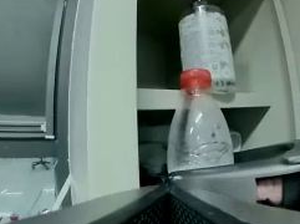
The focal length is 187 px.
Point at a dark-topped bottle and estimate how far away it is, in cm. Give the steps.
Position in the image: (207, 45)
Opposite edges: (179, 41), (229, 35)
Span in pixels = √((229 − 179)² + (41 − 35)²) = 50 px
Physical span ≈ 6.5 cm
Depth = focal length × physical span / span in pixels = 187 × 6.5 / 50 = 24.3 cm
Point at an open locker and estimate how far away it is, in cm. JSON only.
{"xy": [106, 22], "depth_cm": 11.2}
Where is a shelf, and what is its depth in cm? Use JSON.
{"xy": [157, 100], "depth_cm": 18.5}
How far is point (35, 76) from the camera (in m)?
0.77
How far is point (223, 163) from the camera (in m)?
0.15
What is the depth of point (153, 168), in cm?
32.6
